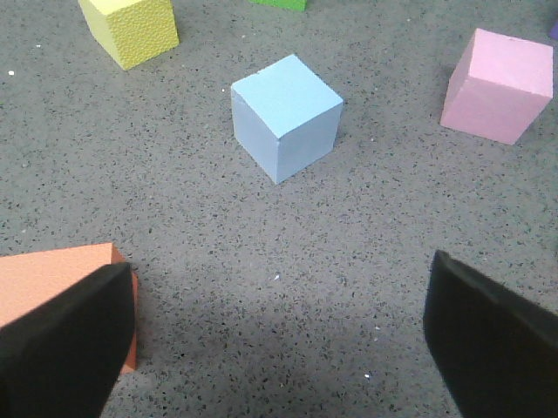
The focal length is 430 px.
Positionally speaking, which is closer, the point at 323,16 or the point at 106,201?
the point at 106,201

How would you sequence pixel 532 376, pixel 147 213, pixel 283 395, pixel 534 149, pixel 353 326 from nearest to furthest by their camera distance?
1. pixel 532 376
2. pixel 283 395
3. pixel 353 326
4. pixel 147 213
5. pixel 534 149

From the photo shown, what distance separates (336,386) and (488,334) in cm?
20.6

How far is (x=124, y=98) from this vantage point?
14.94 inches

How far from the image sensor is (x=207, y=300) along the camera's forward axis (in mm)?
288

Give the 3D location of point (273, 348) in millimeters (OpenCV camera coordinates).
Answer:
(-4, 101, 273)

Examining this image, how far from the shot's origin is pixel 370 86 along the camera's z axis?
39.8 centimetres

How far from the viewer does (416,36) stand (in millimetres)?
438

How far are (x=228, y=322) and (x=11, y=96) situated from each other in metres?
0.279

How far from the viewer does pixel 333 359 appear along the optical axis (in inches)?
10.69

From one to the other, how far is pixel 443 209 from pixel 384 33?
206 mm

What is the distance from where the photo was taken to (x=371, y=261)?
1.007 feet

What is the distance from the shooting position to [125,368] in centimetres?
25.3

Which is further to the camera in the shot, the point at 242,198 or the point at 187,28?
the point at 187,28

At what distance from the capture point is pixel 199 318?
0.282 metres

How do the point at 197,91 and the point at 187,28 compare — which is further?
the point at 187,28

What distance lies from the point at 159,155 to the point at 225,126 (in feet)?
0.197

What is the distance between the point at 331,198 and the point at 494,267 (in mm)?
126

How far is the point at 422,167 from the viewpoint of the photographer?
1.156 ft

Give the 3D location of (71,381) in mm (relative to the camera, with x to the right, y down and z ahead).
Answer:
(-37, 34, 76)

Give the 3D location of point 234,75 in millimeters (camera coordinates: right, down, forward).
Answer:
(-43, -107, 400)

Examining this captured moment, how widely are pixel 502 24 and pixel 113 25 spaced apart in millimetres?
385

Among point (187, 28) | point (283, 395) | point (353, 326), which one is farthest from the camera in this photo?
point (187, 28)
